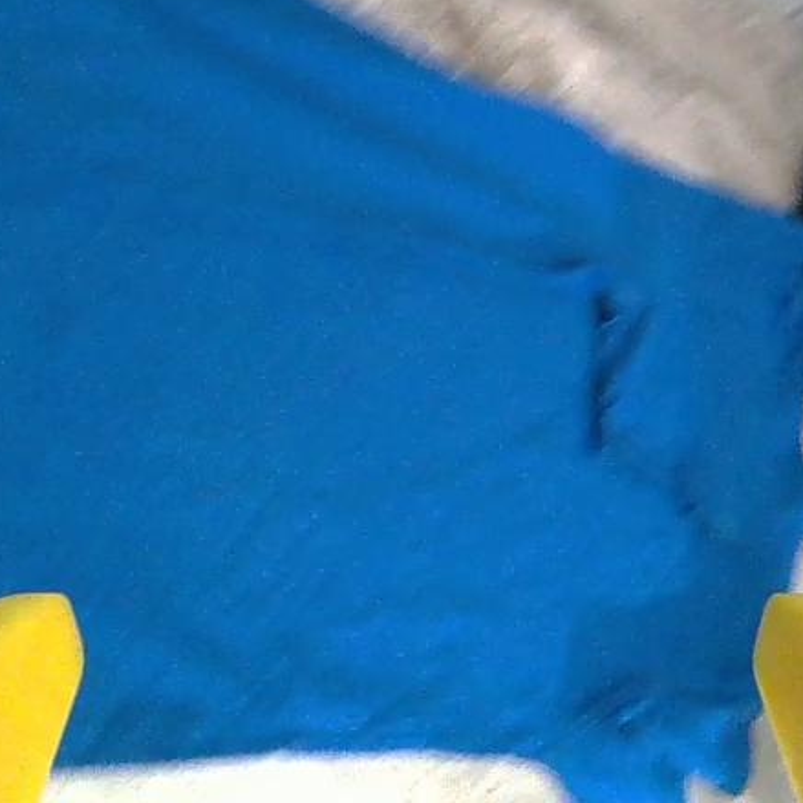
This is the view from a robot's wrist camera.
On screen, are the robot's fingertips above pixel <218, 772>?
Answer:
Yes.
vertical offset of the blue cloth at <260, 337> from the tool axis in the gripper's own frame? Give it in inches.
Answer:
1.8 inches down.
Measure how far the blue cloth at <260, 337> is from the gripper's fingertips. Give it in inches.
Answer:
8.7 inches.
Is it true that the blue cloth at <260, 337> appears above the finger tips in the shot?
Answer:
Yes.
